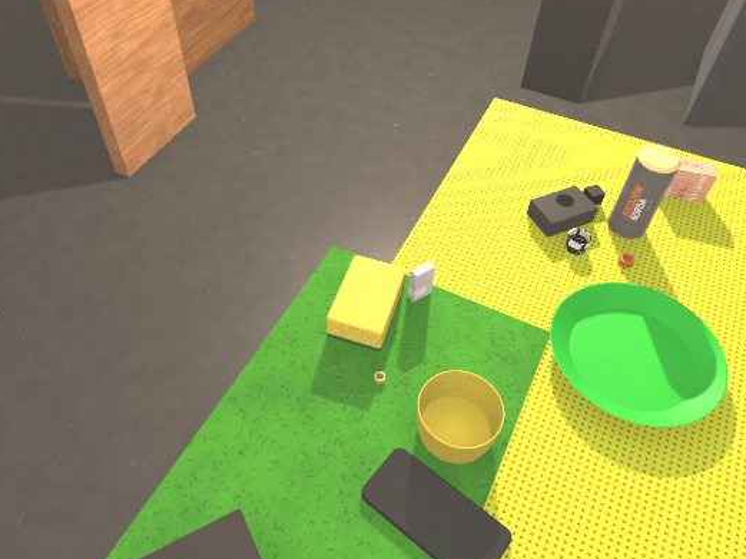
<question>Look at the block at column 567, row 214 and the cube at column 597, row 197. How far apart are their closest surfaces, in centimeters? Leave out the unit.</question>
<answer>1.4</answer>
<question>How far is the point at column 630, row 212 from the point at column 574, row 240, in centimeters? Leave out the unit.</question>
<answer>8.1</answer>
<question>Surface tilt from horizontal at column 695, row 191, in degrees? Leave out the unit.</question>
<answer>90</answer>
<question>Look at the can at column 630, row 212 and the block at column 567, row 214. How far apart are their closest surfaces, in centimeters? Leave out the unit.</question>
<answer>1.9</answer>
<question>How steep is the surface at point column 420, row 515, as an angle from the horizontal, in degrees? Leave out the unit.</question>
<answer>0</answer>
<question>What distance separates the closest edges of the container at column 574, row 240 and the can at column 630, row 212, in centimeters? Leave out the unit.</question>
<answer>4.7</answer>
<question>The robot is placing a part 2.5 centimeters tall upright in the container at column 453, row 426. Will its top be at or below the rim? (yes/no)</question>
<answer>yes</answer>
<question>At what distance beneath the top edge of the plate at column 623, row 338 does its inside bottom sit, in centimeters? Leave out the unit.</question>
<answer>1.9</answer>
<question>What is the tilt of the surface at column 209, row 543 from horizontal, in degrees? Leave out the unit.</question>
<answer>0</answer>
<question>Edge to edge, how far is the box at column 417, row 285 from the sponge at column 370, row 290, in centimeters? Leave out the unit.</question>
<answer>0.8</answer>
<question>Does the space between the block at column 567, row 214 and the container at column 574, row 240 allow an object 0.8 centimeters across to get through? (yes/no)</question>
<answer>yes</answer>
